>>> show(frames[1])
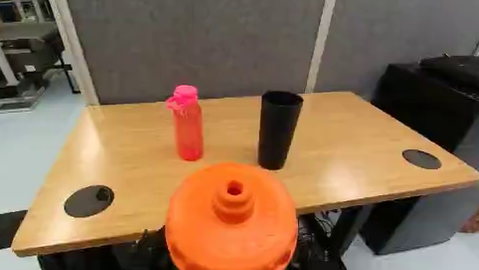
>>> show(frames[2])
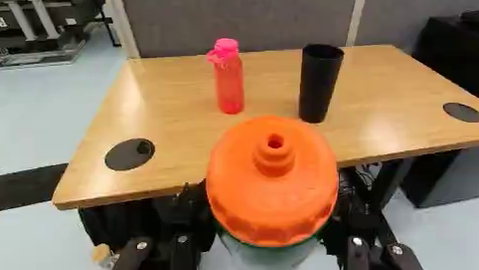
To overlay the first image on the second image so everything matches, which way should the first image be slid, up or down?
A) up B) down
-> A)
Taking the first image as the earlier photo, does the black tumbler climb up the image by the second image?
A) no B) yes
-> B)
